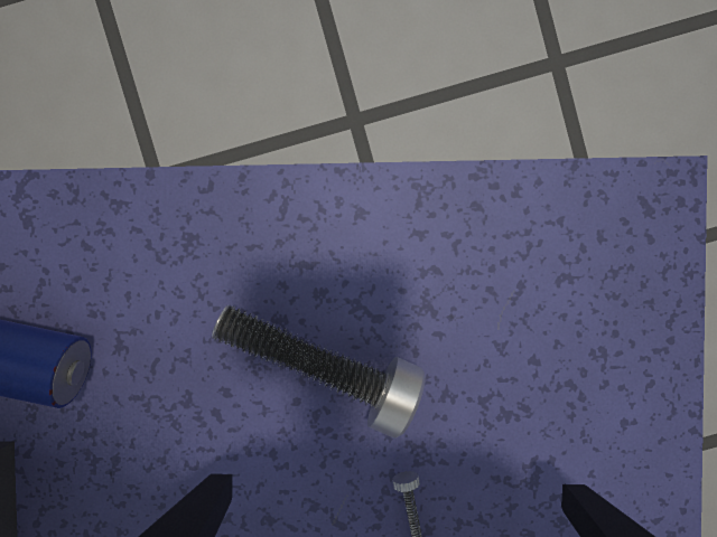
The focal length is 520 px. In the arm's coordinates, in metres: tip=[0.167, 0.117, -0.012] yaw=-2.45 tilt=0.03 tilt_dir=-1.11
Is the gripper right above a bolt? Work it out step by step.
Bolt: pixel (407, 486)
Where the gripper would land: (391, 455)
Gap right in the image: about 0.004 m
Gap up in the image: about -0.005 m
Image right, in the arm's axes = (cos(yaw), sin(yaw)) = (cos(-2.45), sin(-2.45)) = (-0.770, -0.638)
Image up, in the arm's axes = (-sin(yaw), cos(yaw)) = (0.638, -0.770)
Move = gap right * image right + gap up * image up = 0.004 * (-0.770, -0.638) + (-0.005) * (0.638, -0.770) = (-0.006, 0.001) m
New position = tip + move = (0.167, 0.117) + (-0.006, 0.001) = (0.161, 0.118) m
Length of the move = sqrt((-0.006)^2 + 0.001^2) = 0.006 m
Lined up (within 0.02 m)? 0.006 < 0.02, so yes
